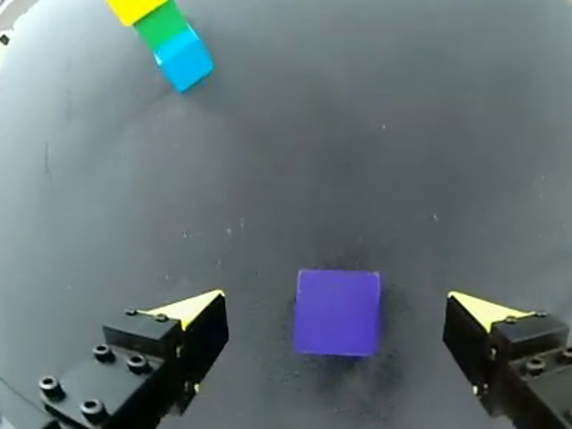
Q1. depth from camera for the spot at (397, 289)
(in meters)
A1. around 0.131 m

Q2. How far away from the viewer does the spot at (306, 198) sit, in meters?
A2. around 0.153 m

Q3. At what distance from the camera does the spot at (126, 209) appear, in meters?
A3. around 0.177 m

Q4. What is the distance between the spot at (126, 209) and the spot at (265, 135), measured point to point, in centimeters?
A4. around 9.8 cm

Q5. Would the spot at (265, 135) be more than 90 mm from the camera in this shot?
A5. yes

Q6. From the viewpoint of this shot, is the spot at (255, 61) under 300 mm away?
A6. yes

